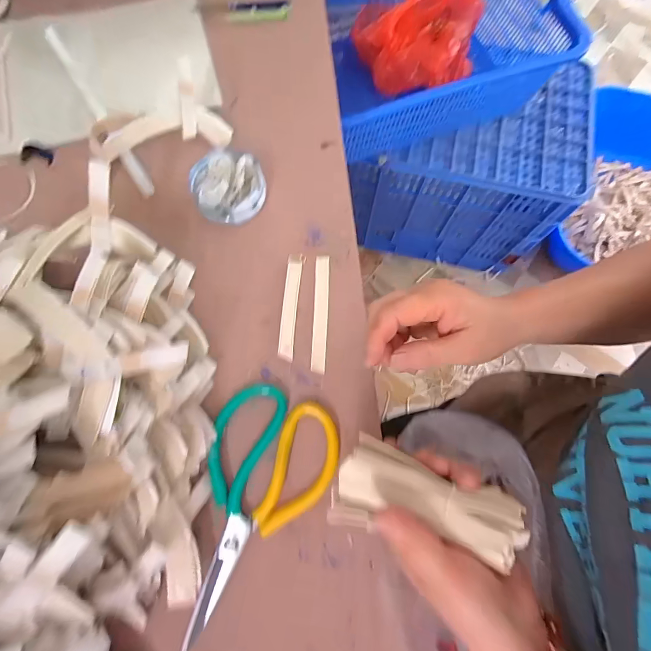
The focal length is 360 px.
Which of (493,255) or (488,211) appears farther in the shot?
(493,255)

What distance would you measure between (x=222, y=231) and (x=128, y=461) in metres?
0.227

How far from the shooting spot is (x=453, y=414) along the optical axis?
331 millimetres

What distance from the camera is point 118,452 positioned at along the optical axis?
0.234m

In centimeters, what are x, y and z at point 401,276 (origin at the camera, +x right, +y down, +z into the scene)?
(23.1, -15.1, 110.1)

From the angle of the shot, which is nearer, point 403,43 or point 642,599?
point 642,599

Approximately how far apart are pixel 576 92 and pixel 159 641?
3.824 feet

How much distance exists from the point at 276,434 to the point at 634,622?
0.235 m

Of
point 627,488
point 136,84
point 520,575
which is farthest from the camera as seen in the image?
point 136,84

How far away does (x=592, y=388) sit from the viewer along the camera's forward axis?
380mm

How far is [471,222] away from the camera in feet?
2.992

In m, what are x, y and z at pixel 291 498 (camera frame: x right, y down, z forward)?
(-0.028, 0.141, 0.297)

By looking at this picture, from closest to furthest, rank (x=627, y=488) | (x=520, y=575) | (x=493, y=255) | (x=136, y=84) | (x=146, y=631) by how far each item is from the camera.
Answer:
(x=627, y=488) < (x=520, y=575) < (x=146, y=631) < (x=136, y=84) < (x=493, y=255)

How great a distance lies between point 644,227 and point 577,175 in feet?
1.656

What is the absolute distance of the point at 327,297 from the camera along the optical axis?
34.9 cm

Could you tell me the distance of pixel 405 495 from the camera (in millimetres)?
238

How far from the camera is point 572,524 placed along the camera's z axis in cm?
24.6

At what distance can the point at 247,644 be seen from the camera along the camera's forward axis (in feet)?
0.884

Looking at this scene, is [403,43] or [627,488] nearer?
[627,488]

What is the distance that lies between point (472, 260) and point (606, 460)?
92.4 centimetres

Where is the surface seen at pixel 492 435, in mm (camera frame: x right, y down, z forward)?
(144, 94, 315)

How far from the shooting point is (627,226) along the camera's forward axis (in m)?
1.053

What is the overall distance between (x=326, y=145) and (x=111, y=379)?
31.0cm
